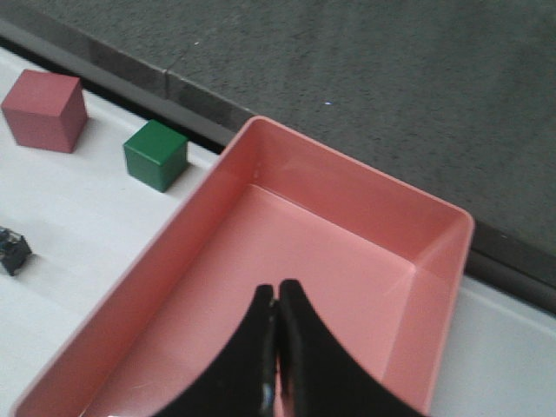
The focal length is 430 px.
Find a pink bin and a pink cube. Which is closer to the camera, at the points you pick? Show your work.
Pink bin: pixel (287, 208), depth: about 49.3 cm
Pink cube: pixel (43, 106), depth: about 44.2 cm
Depths: 44.2 < 49.3
Closer: pink cube
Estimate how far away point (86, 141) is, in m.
0.499
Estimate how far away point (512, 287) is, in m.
0.473
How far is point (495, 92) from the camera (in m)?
0.547
